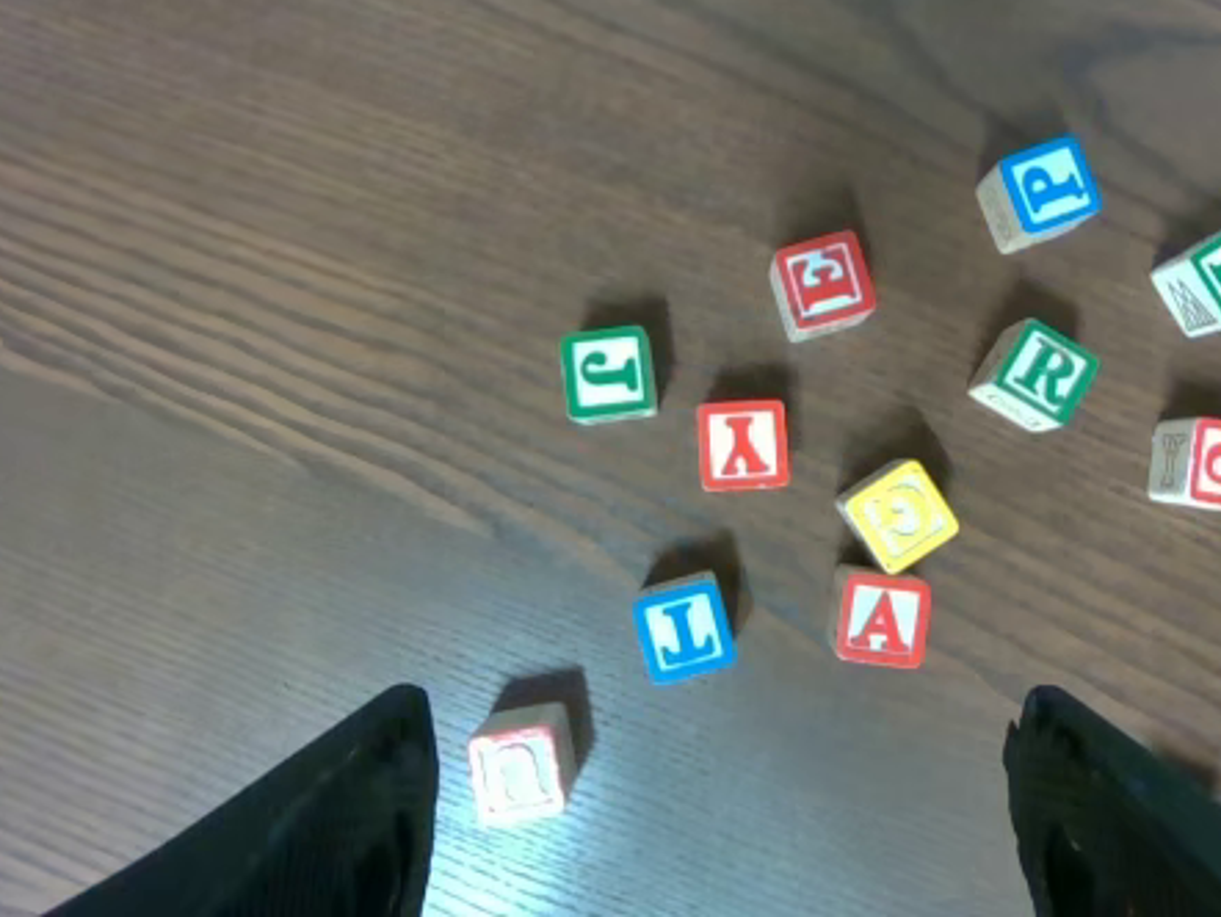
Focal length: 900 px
After the blue-lettered cube seen at (683, 614) and the yellow cube seen at (896, 515) trade places, the blue-lettered cube seen at (683, 614) ends up on which side of where it started in the image, left or right? Return JSON.
Answer: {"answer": "right"}
Which side of the yellow cube seen at (896, 515), right or left in the camera view, faces away from the blue-lettered cube seen at (683, 614)? Return JSON.
Answer: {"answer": "right"}
